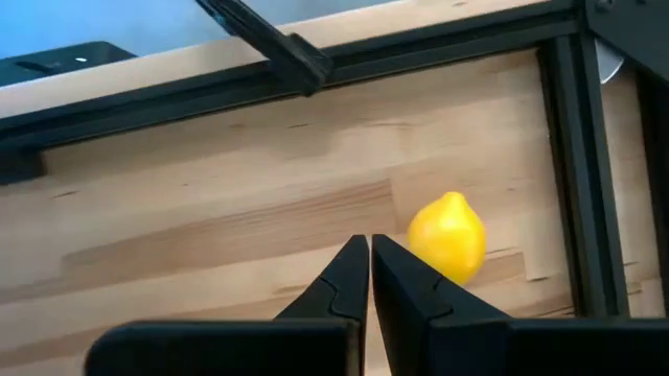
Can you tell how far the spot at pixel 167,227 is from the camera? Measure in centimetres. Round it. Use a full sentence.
The depth of the spot at pixel 167,227 is 22 centimetres.

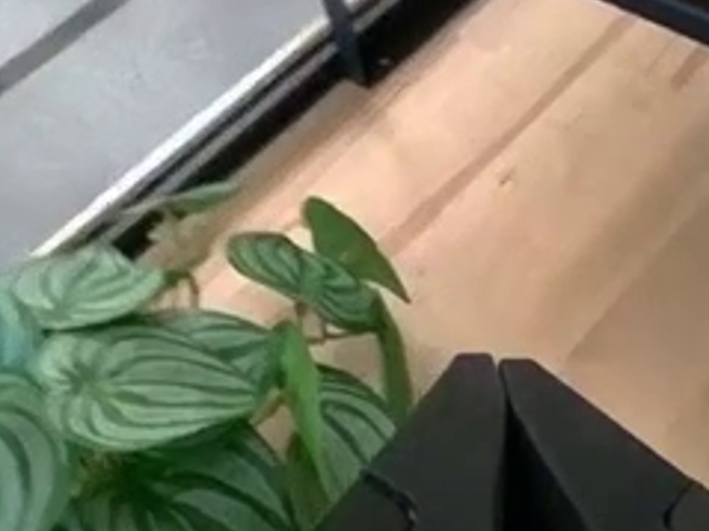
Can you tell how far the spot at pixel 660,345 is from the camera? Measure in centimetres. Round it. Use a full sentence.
The depth of the spot at pixel 660,345 is 37 centimetres.

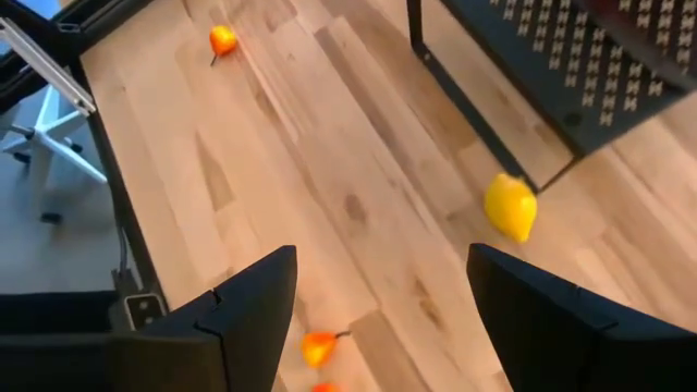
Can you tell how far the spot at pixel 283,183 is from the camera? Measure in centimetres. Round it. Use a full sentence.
The depth of the spot at pixel 283,183 is 41 centimetres.

